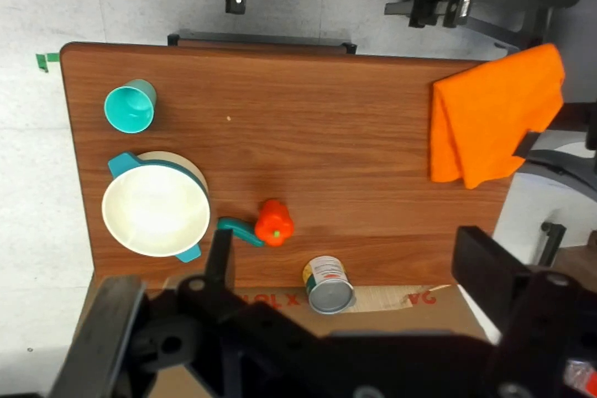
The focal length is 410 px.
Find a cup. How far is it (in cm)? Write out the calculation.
Position in the image: (129, 104)
Edges: (121, 86), (143, 130)
Span in the image = √((143 − 121)² + (130 − 86)²) = 49 px
True span ≈ 5.3 cm
Distance = focal length × true span / span in the image = 410 × 5.3 / 49 = 44.3 cm
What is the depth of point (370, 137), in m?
0.525
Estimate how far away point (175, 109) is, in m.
0.484
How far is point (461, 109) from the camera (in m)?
0.492
